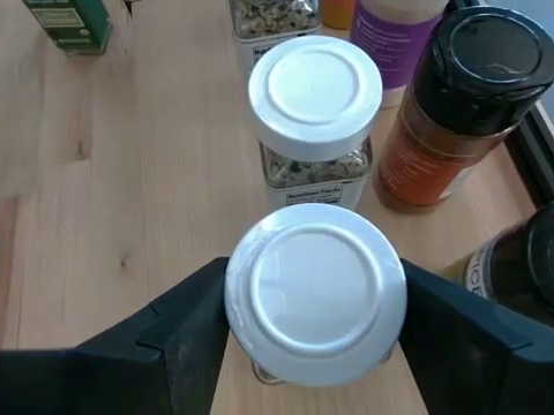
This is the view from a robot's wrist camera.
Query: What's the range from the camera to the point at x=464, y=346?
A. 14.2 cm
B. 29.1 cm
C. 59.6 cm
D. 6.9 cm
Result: D. 6.9 cm
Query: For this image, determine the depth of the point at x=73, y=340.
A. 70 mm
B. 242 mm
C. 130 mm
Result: B. 242 mm
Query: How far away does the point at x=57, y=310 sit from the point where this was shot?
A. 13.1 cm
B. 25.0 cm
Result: B. 25.0 cm
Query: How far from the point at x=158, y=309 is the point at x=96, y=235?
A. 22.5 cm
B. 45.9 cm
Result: A. 22.5 cm
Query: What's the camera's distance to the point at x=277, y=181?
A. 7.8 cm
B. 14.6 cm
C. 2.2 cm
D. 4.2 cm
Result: B. 14.6 cm
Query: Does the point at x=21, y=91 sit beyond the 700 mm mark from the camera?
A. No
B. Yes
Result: A. No
